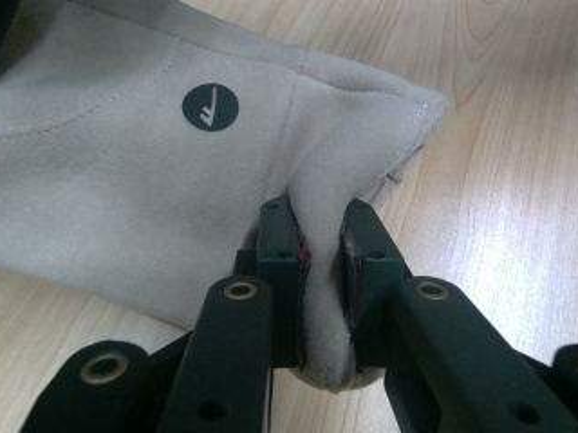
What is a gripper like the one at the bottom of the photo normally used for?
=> It is used for grasping and holding objects so they can be moved.
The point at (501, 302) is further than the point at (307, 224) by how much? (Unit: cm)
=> 5
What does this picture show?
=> A black robotic gripper is pinching a fold of beige-grey fabric with a round dark logo, over a light wood-grain surface.
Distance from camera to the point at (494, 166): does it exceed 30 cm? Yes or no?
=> No.
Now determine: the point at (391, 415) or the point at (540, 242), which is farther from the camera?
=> point at (540, 242)
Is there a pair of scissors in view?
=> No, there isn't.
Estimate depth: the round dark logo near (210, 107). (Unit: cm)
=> 15
